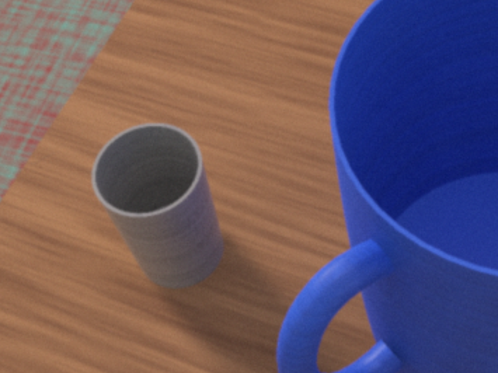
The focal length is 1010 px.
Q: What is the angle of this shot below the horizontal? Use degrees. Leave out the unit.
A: 56
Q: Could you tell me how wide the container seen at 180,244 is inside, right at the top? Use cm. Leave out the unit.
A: 3.2
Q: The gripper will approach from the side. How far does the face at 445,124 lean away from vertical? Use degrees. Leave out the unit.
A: 3
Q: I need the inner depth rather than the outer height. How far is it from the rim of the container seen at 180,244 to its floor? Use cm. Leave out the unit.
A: 4.3
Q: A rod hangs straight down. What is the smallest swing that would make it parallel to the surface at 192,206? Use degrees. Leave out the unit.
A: 2
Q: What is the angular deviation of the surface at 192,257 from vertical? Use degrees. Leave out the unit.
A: 2
